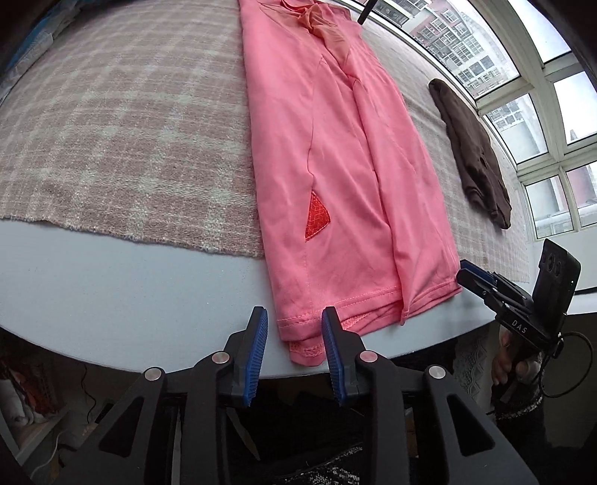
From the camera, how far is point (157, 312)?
108 mm.
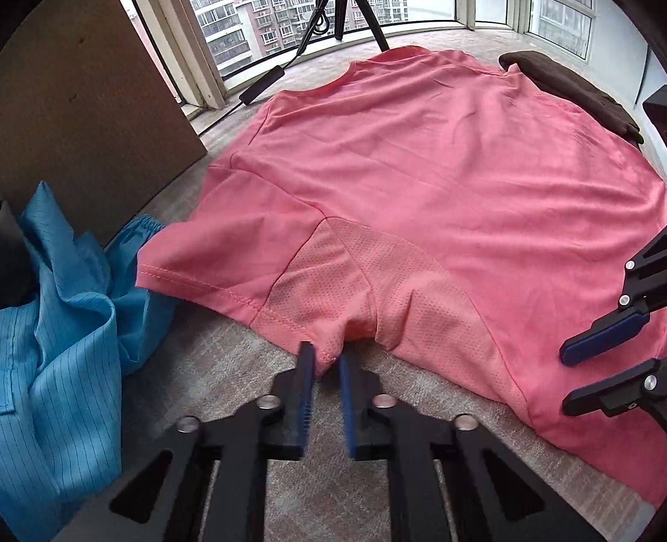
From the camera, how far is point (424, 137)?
180 mm.
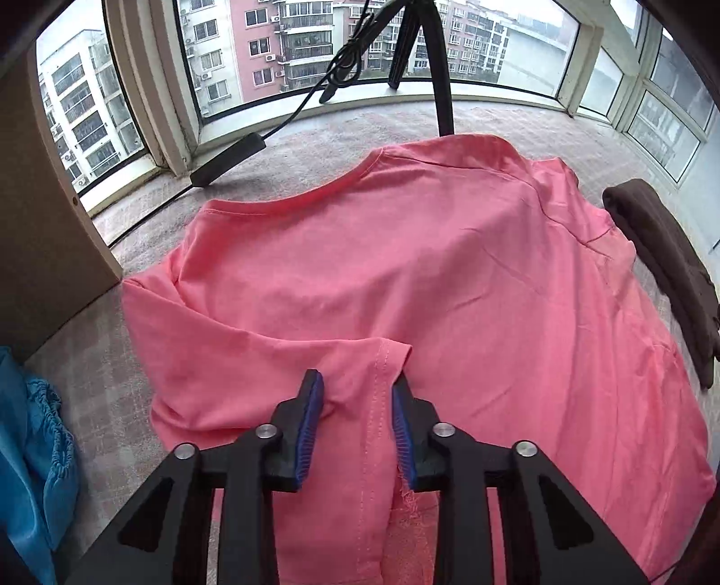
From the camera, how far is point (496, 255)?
163 mm.
